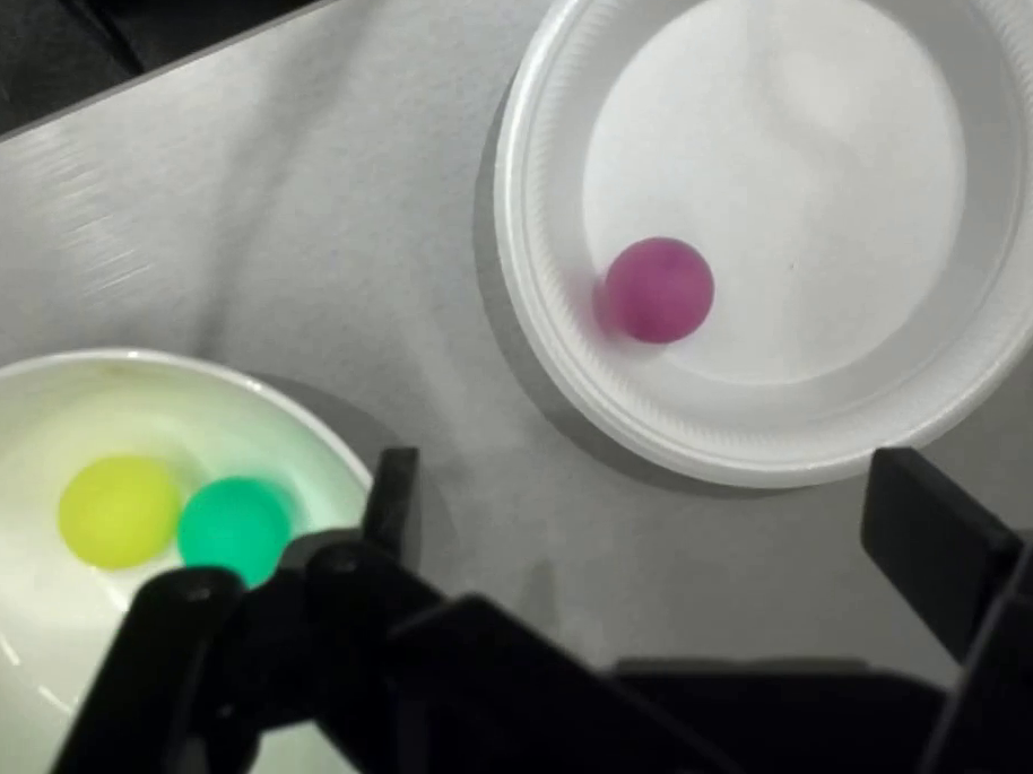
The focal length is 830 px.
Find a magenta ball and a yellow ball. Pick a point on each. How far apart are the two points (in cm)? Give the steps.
Magenta ball: pixel (659, 275), depth ≈ 28.7 cm
Yellow ball: pixel (121, 498), depth ≈ 28.8 cm
Gap in the image plane ≈ 20.2 cm
Depth gap = 28.8 - 28.7 = 0.1 cm
Total distance = sqrt(gap in the image plane^2 + depth gap^2) = sqrt(20.2^2 + 0.1^2) = 20.2 cm
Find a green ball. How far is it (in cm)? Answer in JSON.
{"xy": [236, 529], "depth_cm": 28.6}
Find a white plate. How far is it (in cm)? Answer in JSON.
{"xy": [805, 114], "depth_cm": 31.4}
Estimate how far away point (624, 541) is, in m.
0.344
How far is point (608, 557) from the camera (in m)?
0.344
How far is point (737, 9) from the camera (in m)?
0.305
